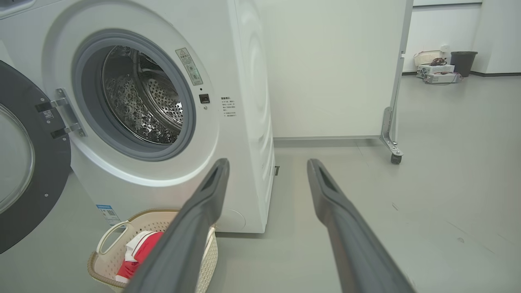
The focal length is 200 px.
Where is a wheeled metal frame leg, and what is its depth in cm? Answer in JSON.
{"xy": [386, 139], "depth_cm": 108.1}
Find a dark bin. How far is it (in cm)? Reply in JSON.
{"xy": [462, 59], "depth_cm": 267.3}
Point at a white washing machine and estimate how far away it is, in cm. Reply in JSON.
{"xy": [136, 119], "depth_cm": 64.8}
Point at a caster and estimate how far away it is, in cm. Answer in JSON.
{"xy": [395, 158], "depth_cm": 96.1}
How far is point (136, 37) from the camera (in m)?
0.431
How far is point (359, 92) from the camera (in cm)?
100.9
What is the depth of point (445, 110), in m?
1.550
